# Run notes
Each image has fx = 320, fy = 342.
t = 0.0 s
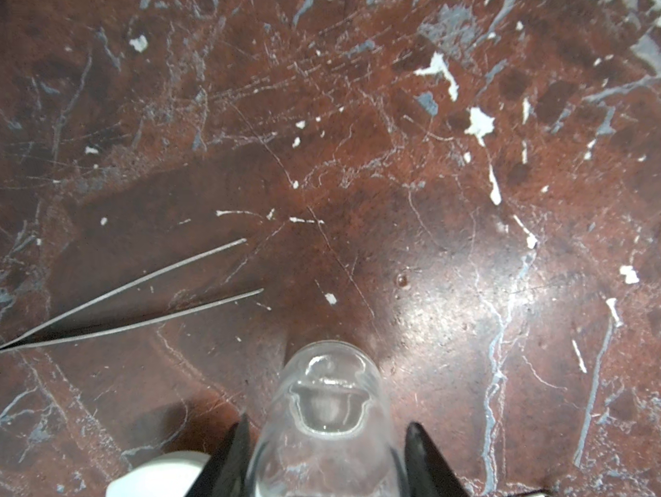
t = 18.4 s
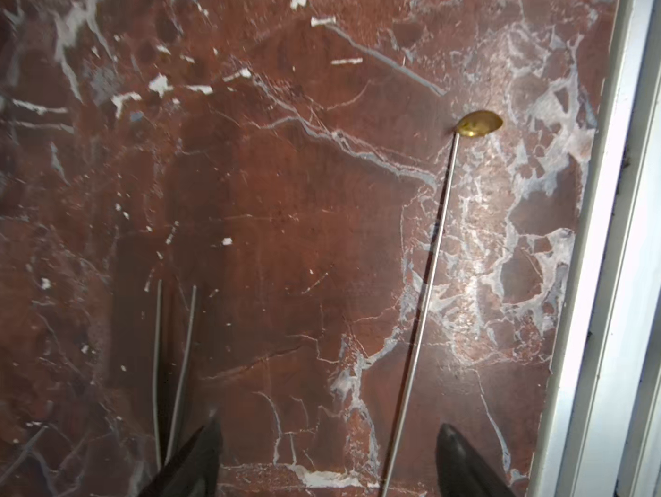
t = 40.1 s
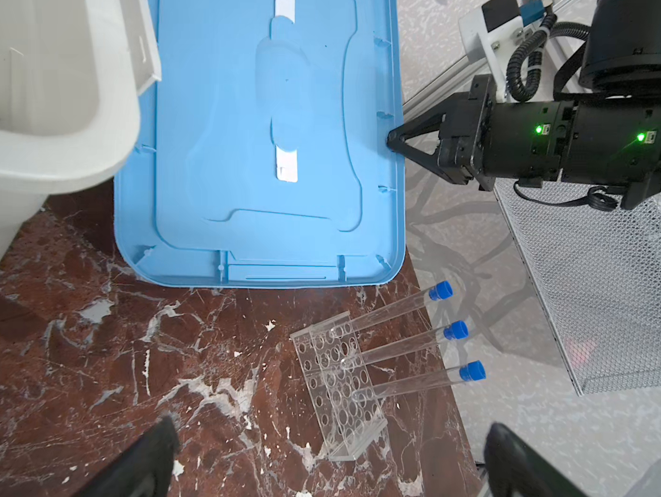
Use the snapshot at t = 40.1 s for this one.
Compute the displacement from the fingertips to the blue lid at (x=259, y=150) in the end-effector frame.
55 millimeters to the left, then 45 millimeters up, then 222 millimeters forward

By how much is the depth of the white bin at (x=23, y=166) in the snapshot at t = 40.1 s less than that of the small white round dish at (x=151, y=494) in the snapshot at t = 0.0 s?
47 millimeters

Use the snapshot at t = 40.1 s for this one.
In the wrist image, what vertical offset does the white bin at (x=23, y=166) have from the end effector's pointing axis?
71 millimeters up

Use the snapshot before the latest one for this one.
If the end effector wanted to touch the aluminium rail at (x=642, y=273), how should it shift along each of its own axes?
158 millimeters to the right, then 12 millimeters up, then 75 millimeters forward

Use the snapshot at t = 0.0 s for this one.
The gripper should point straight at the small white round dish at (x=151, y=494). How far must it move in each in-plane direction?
73 millimeters to the left, then 54 millimeters down

